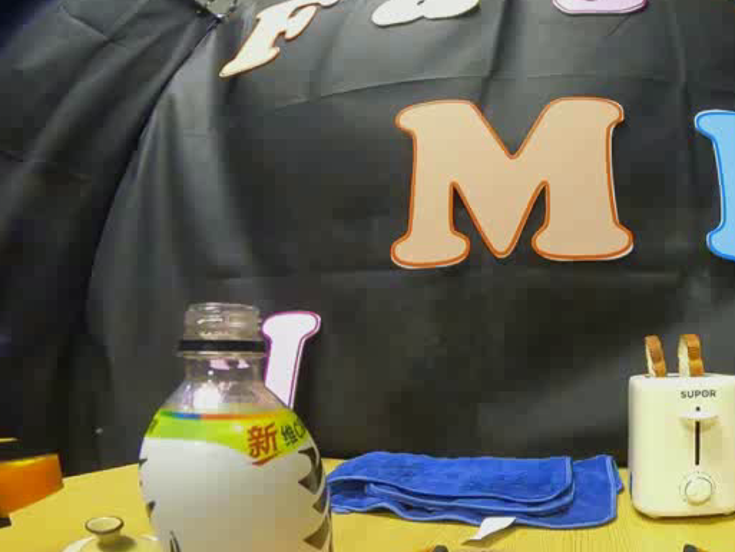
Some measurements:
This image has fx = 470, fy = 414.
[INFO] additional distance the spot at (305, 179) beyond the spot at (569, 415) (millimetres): 277
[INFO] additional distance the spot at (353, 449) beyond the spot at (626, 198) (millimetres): 142
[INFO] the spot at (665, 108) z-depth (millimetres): 601
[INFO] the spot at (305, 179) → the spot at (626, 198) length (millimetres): 568
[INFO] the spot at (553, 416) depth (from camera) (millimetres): 596
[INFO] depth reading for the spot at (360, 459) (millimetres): 615
